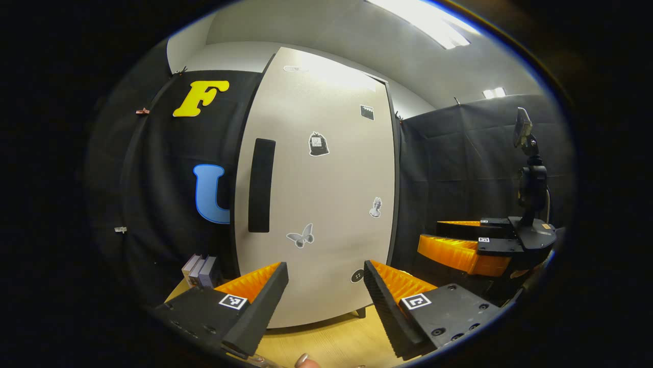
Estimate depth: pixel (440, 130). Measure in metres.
0.949 metres
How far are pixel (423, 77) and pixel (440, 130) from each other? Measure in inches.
46.4 inches
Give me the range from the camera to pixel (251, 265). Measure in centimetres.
27.9 centimetres
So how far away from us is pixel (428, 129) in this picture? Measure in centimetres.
104.9 centimetres
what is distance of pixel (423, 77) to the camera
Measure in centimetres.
131.0 centimetres
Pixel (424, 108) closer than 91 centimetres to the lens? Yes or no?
No
